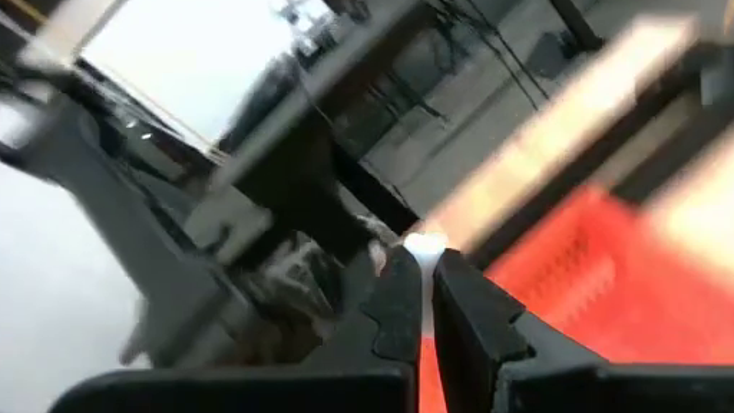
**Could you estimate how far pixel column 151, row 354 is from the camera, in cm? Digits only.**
28.0

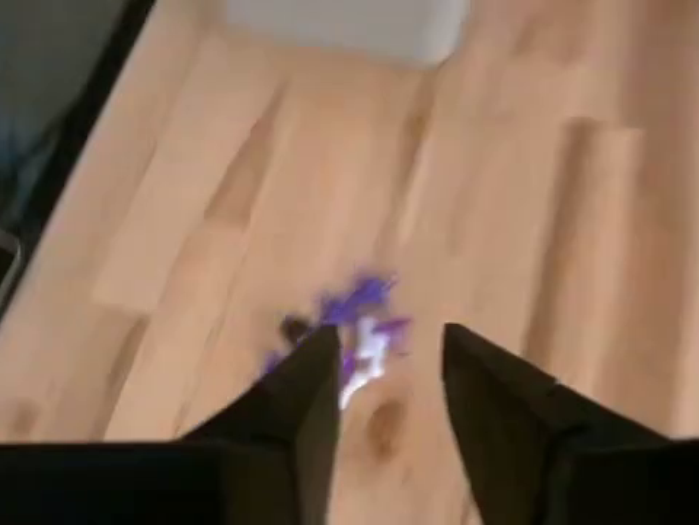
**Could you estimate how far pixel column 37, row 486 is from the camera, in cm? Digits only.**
3.5

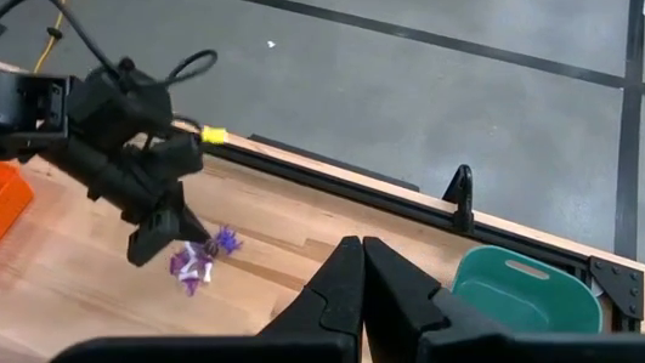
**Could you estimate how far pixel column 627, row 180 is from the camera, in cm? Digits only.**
148.7

